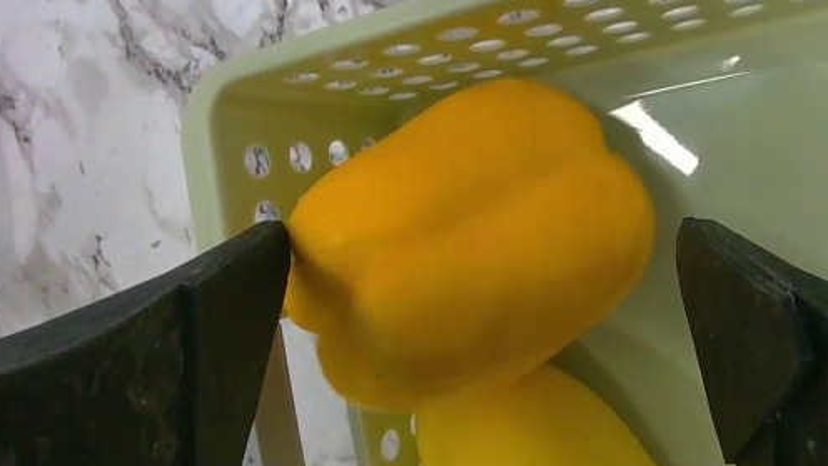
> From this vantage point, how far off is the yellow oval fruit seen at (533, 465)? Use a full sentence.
The photo places the yellow oval fruit seen at (533, 465) at a depth of 161 mm.
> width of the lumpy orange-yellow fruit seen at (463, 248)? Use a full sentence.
The lumpy orange-yellow fruit seen at (463, 248) has a width of 85 mm.
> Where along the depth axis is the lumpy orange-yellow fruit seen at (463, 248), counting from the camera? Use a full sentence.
Measured from the camera, the lumpy orange-yellow fruit seen at (463, 248) is 139 mm away.
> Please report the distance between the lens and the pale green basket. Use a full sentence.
From the viewpoint of this photo, the pale green basket is 177 mm away.
